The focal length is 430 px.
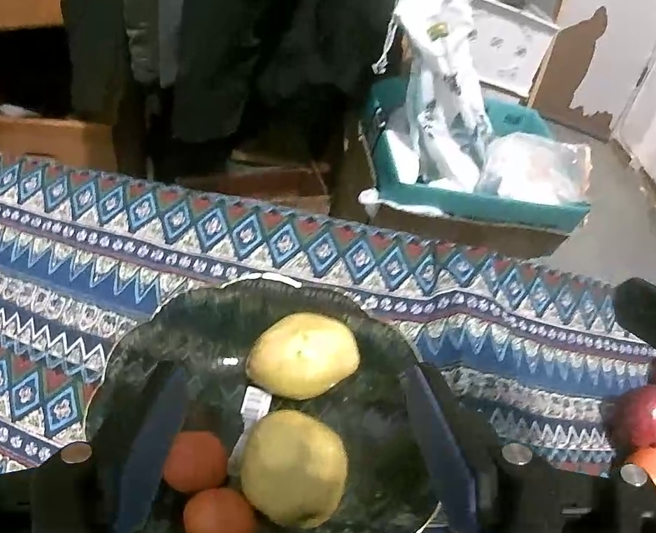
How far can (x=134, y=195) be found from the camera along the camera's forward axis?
0.393m

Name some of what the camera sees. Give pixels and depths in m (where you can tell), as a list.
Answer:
- patterned tablecloth (32, 289): 0.325 m
- dark glass plate (389, 520)
- teal box (480, 184)

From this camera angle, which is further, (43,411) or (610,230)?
(610,230)

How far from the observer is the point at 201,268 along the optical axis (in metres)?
0.378

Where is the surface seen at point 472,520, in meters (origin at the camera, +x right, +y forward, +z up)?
(0.028, 0.068, -0.048)

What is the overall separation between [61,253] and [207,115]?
27.8 cm

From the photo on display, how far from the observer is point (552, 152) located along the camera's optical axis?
22.68 inches

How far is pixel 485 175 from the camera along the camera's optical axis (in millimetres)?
601

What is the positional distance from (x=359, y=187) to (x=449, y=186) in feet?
0.451

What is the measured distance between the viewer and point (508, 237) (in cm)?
61.0

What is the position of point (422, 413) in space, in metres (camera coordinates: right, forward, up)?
(0.024, 0.103, -0.037)

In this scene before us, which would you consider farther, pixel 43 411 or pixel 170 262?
pixel 170 262

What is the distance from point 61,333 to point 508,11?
2.656ft

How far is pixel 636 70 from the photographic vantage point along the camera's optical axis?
1.375 meters

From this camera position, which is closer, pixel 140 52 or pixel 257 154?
pixel 140 52

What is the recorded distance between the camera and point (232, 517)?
220 mm

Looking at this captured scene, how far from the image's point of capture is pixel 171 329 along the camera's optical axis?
12.45 inches

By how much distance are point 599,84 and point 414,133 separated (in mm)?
1495
